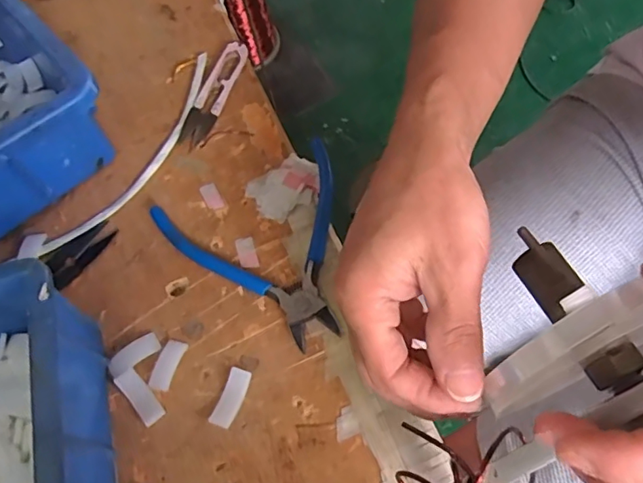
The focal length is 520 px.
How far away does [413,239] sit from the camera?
0.729 ft

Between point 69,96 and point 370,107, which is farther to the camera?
point 370,107

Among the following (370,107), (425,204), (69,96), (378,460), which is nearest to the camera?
(425,204)

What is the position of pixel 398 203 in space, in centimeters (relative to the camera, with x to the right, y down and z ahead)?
(3.4, -1.6, 22.8)

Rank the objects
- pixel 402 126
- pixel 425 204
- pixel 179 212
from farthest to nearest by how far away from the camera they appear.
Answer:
pixel 179 212
pixel 402 126
pixel 425 204

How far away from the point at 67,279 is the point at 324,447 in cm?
20.1

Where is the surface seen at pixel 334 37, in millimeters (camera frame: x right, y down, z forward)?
(37, -577, 1479)

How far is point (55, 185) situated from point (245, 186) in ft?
0.435

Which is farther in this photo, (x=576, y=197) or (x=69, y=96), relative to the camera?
(x=576, y=197)

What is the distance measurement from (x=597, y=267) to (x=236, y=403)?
0.271 meters

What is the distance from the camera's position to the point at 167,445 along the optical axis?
0.294 metres

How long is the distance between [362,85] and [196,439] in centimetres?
113.0

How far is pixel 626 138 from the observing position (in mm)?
364

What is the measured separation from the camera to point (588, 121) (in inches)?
14.99

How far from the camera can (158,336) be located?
326 mm

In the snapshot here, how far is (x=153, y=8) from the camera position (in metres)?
0.468

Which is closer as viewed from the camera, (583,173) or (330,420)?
(330,420)

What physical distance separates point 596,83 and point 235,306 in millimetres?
327

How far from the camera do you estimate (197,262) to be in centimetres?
34.4

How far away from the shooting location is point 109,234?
1.203ft

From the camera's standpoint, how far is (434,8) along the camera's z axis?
11.33 inches

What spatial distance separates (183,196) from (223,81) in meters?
0.104

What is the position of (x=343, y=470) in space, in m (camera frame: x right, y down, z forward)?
(0.012, 0.123, 0.280)
